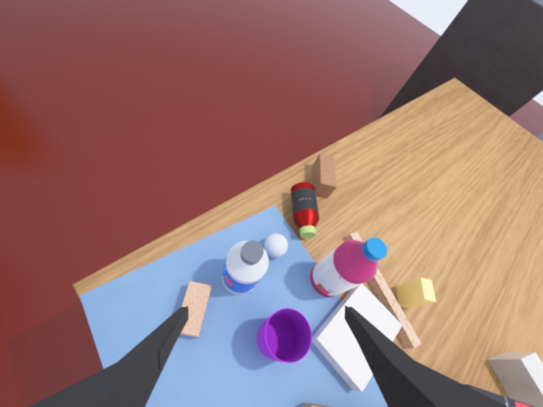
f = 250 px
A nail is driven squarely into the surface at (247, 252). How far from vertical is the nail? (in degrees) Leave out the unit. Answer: 0
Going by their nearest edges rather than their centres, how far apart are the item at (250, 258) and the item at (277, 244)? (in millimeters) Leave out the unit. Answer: 29
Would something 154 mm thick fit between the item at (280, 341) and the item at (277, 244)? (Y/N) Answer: N
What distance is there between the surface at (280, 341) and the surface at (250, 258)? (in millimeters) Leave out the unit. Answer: 164
